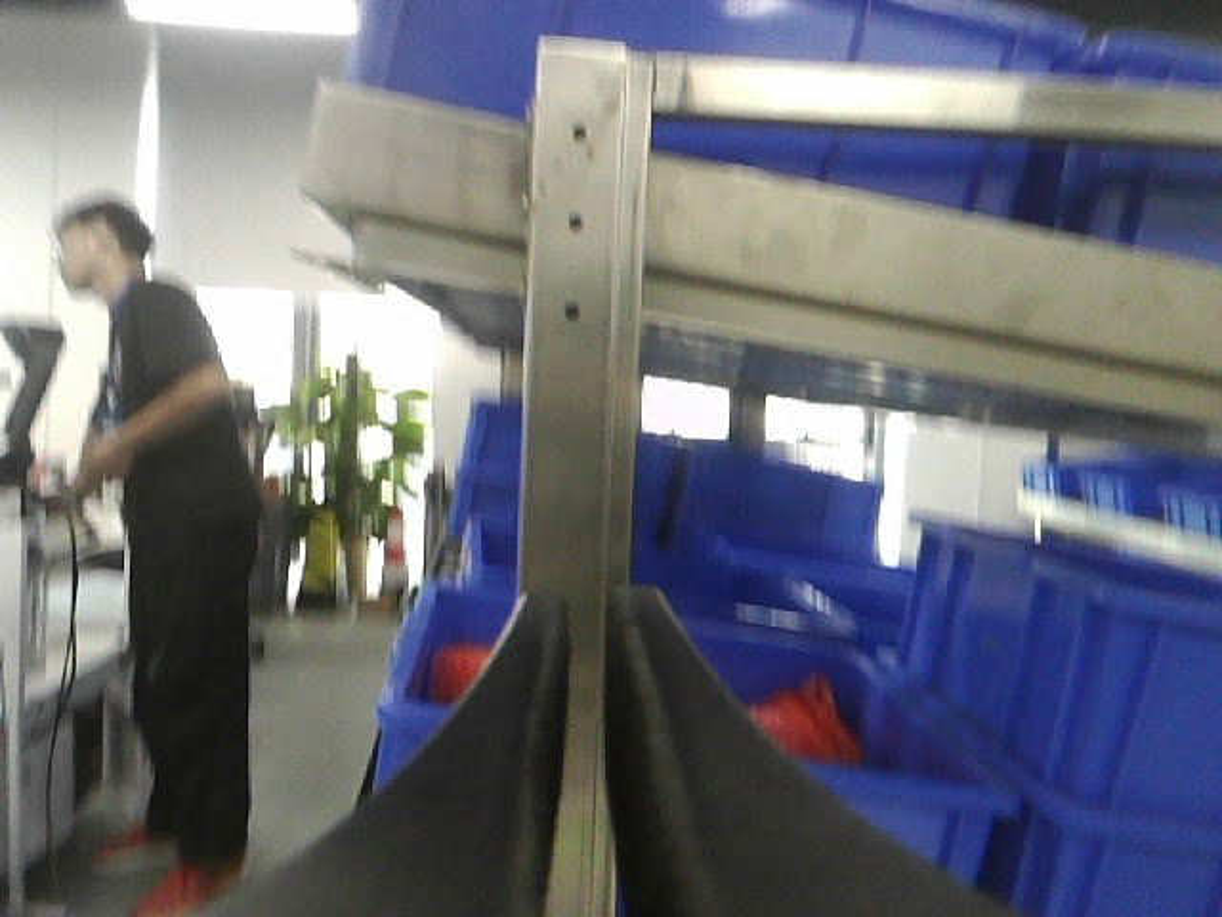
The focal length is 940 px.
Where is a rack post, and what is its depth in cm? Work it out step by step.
Position in the image: (575, 289)
Edge pixels: (521, 477), (632, 481)
Apparent size = sqrt((632 - 521)^2 + (481 - 477)^2) = 111 px
True size ≈ 6.5 cm
Depth = focal length * true size / apparent size = 940 * 6.5 / 111 = 55.0 cm
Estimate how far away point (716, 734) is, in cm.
8.0
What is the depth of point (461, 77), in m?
0.625
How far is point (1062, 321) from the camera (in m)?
0.596
